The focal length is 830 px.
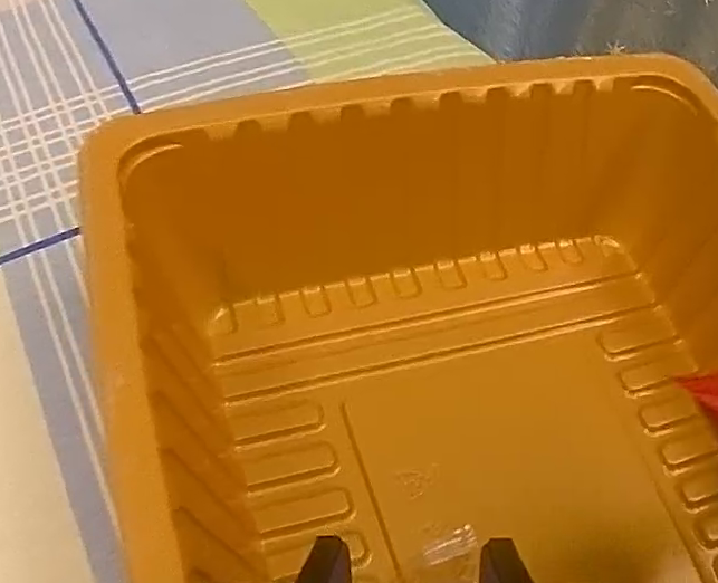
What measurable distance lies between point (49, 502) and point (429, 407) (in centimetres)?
12.0

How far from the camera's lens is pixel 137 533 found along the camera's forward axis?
0.161 meters

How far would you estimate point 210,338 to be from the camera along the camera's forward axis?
26.8 centimetres

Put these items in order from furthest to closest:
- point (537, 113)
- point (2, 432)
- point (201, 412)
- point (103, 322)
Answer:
point (537, 113) → point (2, 432) → point (201, 412) → point (103, 322)

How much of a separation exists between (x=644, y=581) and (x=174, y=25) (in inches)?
12.50

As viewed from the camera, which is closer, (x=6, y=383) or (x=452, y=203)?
(x=6, y=383)

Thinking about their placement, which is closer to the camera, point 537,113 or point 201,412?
point 201,412

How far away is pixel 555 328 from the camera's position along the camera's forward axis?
28.1 centimetres

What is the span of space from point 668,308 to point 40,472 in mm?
219

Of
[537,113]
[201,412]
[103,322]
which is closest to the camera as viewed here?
[103,322]

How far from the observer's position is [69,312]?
0.276 meters

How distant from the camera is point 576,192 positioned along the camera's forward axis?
0.294 metres

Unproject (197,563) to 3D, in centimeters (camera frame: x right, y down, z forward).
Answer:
(-3.5, 5.6, 16.7)

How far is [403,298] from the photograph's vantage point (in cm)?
28.5

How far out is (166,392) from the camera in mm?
197

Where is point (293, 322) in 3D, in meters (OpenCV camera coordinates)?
(-0.022, 0.010, 0.275)

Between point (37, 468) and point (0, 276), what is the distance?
81 mm

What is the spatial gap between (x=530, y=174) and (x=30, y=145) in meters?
0.201

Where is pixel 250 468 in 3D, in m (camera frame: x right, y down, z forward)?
(-0.032, 0.051, 0.240)

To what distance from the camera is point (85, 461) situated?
0.791 feet

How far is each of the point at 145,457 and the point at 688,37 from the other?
1163 mm

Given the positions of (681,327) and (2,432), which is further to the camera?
(681,327)

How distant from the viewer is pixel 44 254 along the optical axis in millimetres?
291
